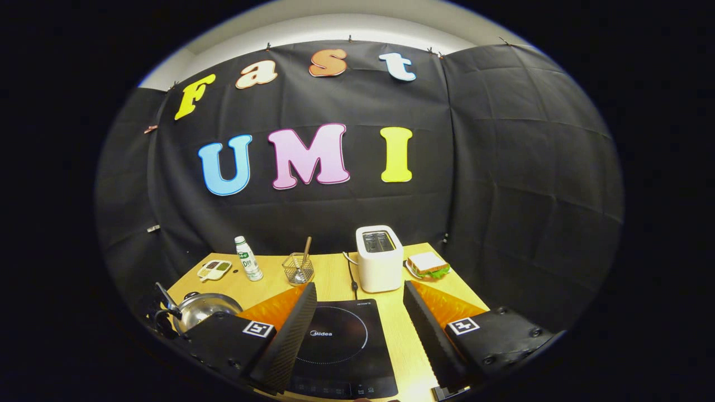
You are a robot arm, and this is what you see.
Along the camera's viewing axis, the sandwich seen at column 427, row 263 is 54.5 centimeters out.
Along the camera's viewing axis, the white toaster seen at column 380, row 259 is 45.6 centimeters out.
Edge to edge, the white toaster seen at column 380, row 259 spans 12.7 centimeters.
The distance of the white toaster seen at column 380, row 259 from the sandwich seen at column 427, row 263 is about 20.6 centimeters.
